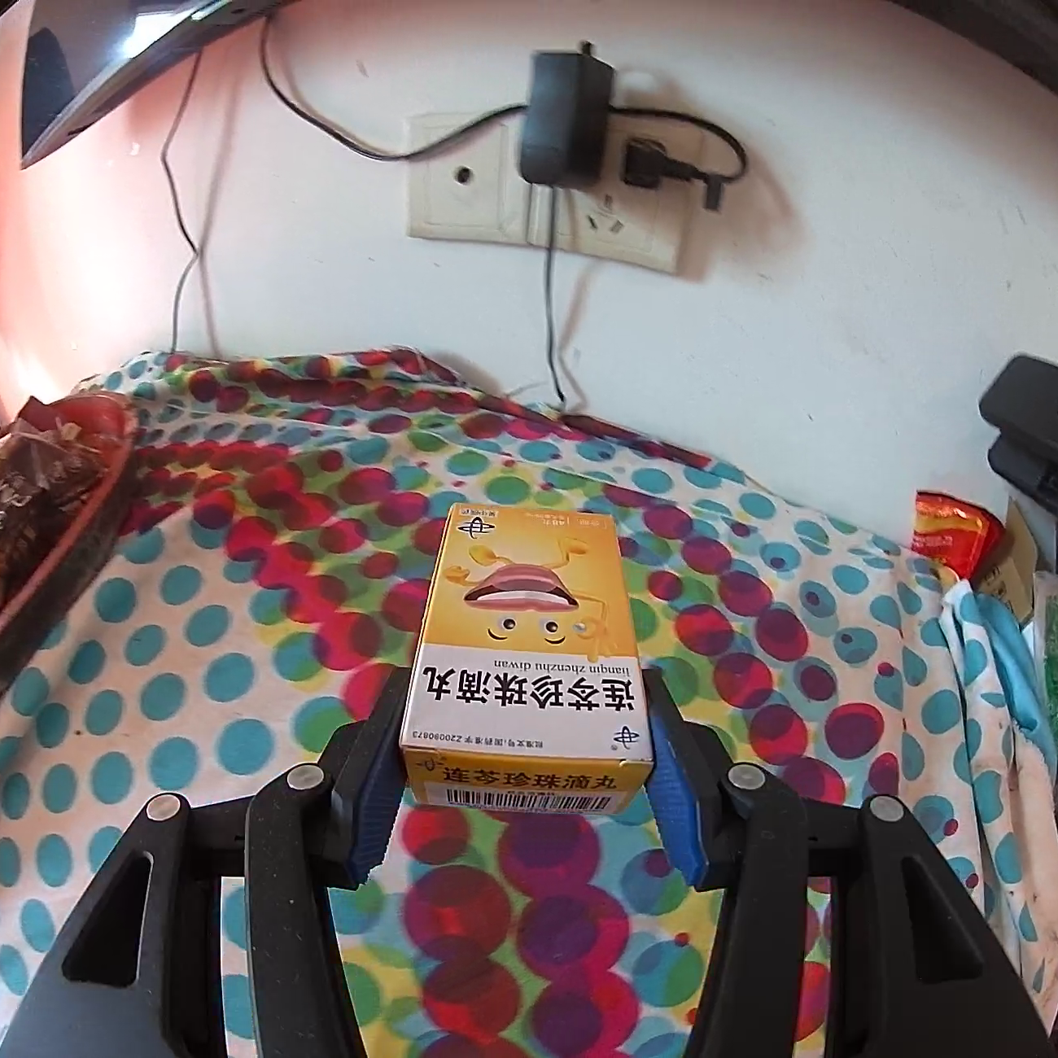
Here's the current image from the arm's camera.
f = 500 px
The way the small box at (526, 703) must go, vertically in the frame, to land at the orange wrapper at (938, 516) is up.
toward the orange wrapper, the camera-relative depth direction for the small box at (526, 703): farther
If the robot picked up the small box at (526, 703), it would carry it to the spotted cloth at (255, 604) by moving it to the left in the frame.
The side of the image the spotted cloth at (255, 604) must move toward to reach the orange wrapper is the right.
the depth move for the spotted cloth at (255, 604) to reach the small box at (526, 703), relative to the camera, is closer
